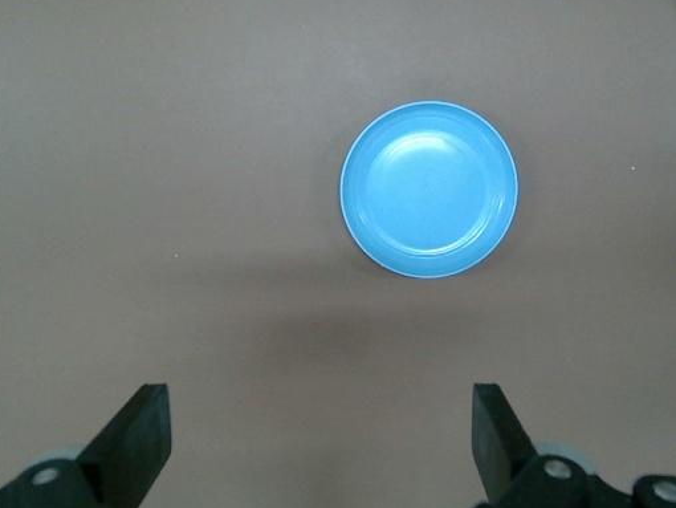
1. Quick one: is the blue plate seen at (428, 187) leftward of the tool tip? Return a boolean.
false
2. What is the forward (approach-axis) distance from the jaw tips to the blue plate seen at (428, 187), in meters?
0.426
